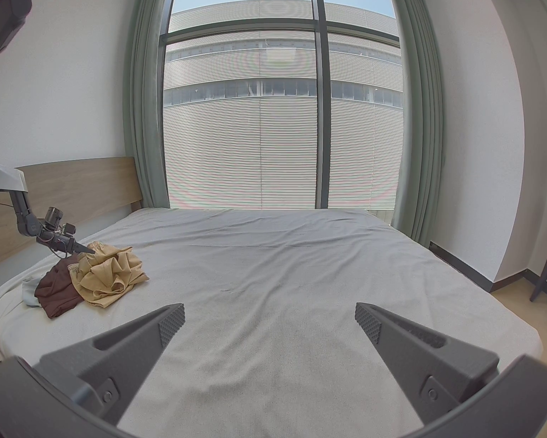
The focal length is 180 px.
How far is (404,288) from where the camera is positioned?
50.3 centimetres

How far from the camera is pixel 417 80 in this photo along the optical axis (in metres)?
1.063

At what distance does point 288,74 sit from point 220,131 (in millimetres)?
778

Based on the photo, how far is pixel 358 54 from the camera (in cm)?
118.2

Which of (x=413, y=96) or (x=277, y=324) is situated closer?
(x=277, y=324)

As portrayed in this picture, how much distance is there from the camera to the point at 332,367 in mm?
298

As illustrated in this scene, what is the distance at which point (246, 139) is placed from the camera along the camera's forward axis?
4.804 ft

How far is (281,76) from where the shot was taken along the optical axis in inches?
51.88

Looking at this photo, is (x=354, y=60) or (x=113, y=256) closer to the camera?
(x=113, y=256)

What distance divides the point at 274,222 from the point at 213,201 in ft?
2.375

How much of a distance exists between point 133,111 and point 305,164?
1.576 m

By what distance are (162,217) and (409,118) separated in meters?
2.125

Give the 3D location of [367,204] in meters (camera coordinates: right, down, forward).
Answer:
(0.830, -0.123, 1.517)

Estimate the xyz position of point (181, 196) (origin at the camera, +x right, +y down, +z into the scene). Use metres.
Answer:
(-0.850, -0.208, 1.576)

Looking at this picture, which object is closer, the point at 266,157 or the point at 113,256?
the point at 113,256

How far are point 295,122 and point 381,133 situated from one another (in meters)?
0.749

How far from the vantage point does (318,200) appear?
5.051 ft

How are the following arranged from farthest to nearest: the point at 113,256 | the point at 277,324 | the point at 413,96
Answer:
the point at 413,96 > the point at 113,256 > the point at 277,324

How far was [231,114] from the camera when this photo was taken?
4.594 ft

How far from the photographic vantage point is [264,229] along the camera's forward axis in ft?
3.420

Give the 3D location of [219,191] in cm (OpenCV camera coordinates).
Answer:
(-48.2, -24.6, 157.8)

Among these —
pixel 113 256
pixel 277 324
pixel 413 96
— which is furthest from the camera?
pixel 413 96

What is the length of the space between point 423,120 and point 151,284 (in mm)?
2100
